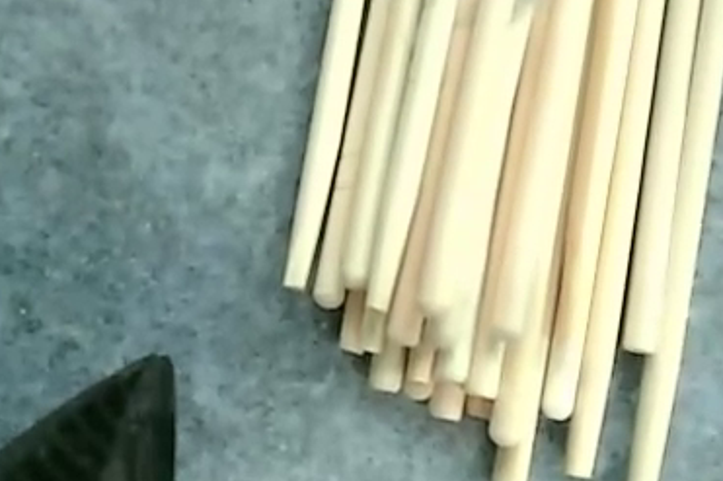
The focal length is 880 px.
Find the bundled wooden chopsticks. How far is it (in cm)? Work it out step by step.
Pixel: (513, 49)
Edge pixels: (320, 75), (717, 137)
Size in pixels = √((717 − 320)² + (137 − 75)²) = 402 px
Real size ≈ 7.3 cm
Distance from the camera = focal length × real size / size in pixels = 880 × 7.3 / 402 = 16.0 cm
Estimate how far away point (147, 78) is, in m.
0.15
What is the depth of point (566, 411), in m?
0.15
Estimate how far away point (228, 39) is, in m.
0.16
